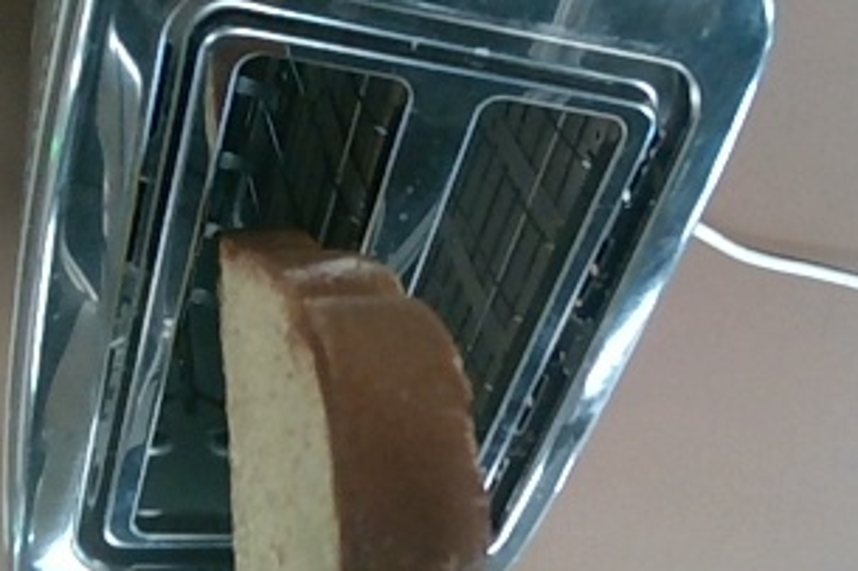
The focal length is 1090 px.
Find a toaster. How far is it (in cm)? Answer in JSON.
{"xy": [392, 1], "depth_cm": 21.0}
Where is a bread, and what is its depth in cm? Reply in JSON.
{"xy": [361, 507], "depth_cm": 13.1}
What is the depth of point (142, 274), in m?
0.235
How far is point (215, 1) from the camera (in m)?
0.201
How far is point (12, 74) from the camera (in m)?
0.386
